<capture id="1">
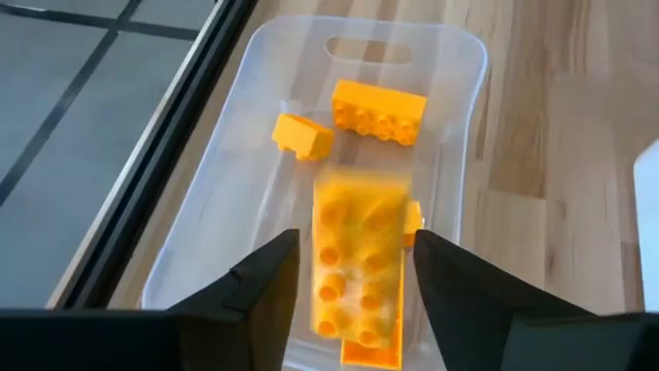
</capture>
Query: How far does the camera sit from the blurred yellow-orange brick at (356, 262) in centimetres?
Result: About 11.6 centimetres.
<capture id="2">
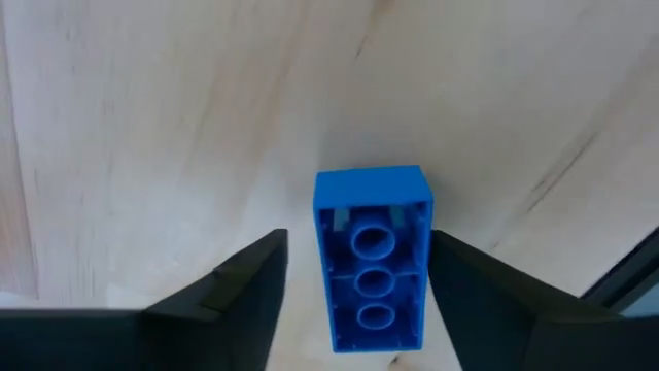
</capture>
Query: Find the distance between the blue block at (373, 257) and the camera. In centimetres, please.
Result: About 9.3 centimetres.
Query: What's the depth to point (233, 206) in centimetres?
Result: About 12.5 centimetres.
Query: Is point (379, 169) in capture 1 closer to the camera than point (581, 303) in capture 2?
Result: No.
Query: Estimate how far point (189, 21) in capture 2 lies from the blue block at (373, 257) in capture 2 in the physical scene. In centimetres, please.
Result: About 8.4 centimetres.
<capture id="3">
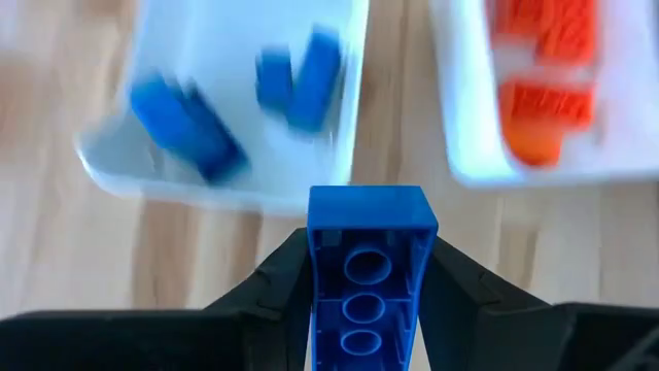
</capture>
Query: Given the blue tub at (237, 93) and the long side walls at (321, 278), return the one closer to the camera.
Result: The long side walls.
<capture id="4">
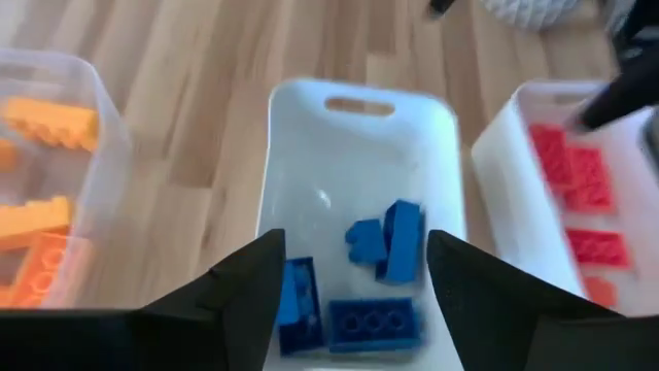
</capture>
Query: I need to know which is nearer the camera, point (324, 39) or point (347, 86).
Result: Point (347, 86).
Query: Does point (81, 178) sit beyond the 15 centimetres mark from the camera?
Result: Yes.
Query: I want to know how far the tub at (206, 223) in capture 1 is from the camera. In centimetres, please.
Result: About 24.4 centimetres.
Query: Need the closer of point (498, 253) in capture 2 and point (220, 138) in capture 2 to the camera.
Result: Point (220, 138) in capture 2.
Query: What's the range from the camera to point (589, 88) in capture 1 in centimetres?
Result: About 25.8 centimetres.
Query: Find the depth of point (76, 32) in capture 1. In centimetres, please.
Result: About 167.2 centimetres.
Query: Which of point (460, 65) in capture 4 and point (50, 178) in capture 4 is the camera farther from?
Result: Point (460, 65) in capture 4.
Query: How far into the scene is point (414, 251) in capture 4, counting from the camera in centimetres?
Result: About 25.4 centimetres.
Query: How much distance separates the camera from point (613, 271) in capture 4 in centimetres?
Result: About 30.7 centimetres.
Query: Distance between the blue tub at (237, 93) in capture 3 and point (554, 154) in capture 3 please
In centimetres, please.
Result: About 23.9 centimetres.
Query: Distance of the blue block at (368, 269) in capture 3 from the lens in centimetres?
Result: About 9.1 centimetres.
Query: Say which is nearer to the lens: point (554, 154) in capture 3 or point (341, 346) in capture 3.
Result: Point (341, 346) in capture 3.
